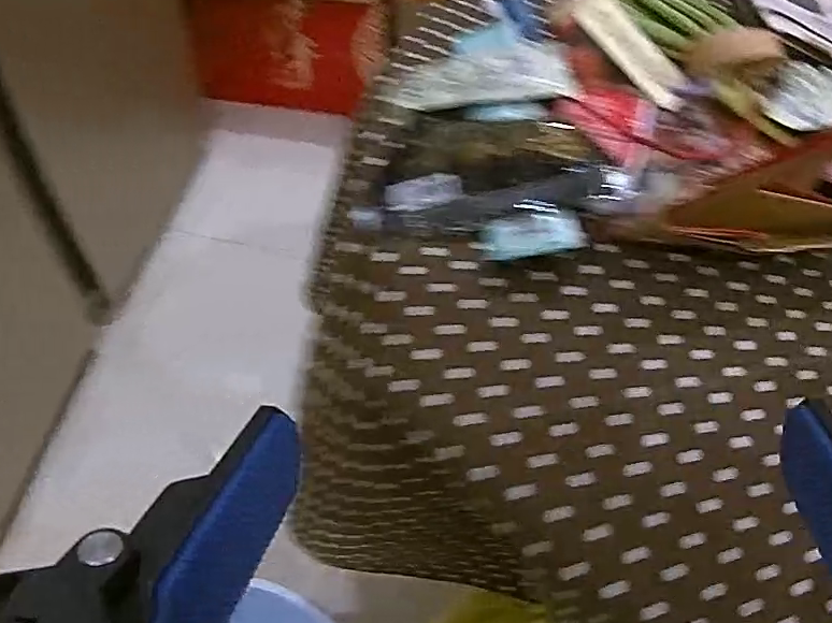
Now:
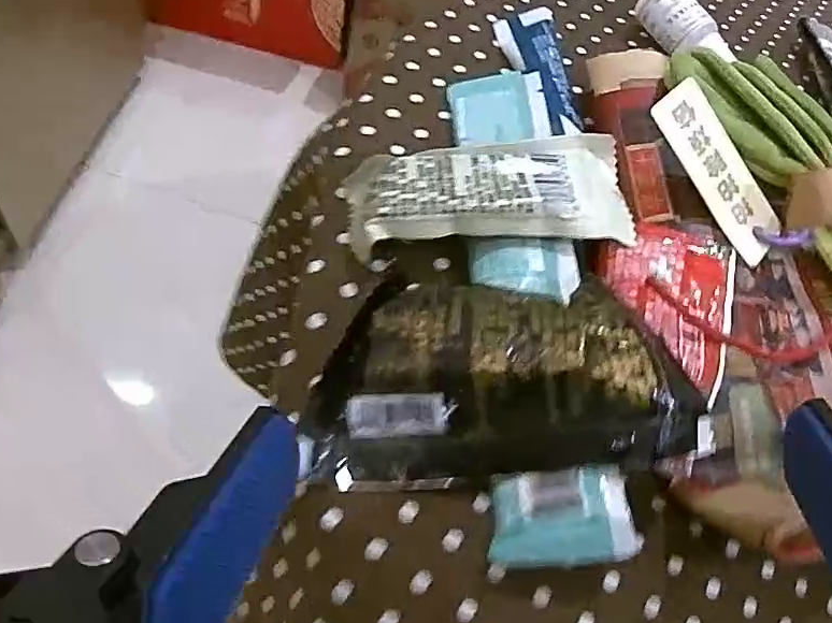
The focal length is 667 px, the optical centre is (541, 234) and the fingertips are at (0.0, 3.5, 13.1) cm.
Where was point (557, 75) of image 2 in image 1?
[529, 21]
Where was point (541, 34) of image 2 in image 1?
[519, 2]
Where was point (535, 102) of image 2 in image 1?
[510, 32]
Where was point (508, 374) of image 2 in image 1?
[492, 156]
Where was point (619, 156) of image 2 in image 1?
[571, 56]
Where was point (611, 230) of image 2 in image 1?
[561, 91]
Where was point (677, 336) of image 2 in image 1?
[604, 137]
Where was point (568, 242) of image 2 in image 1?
[535, 101]
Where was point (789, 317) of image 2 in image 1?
[699, 138]
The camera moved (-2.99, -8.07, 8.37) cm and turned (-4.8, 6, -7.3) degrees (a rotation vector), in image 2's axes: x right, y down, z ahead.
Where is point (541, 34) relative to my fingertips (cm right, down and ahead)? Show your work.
Match in image 1: (519, 2)
Lens distortion: too large to triangulate
Estimated depth: about 24.2 cm
Right of the camera: about 0.0 cm
Down from the camera: about -7.5 cm
Offset = (right, down, depth) - fingertips = (0.0, -7.5, 24.2) - (0.0, 3.5, 13.1) = (0.0, -11.0, 11.1) cm
Would closing now pinch that exact spot? no
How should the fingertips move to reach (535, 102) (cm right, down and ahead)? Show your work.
Match in image 1: (510, 32)
Lens distortion: small
Without the rotation = (510, 32) rotated by (4.8, -6, 7.3) degrees = (468, -40)
Parallax in y = -40 - 102 = -142 px
Pixels from centre = -40 - 234 = -274 px
Depth = (focal length * move down - pixels from centre * move ahead) / parallax = (667 * (-8.07) - (-274) * 8.37) / (-142) = (-5382.69 - (-2293.38)) / (-142) = -3089.31 / (-142) = 21.8 cm
Right of the camera = (x - centre x) * depth / focal length = (535 - 541) * 21.8 / 667 = -0.2 cm
Down from the camera = (y - centre y) * depth / focal length = (102 - 234) * 21.8 / 667 = -4.3 cm
Offset = (right, down, depth) - fingertips = (-0.2, -4.3, 21.8) - (0.0, 3.5, 13.1) = (-0.2, -7.8, 8.7) cm
Would closing now pinch that exact spot? no
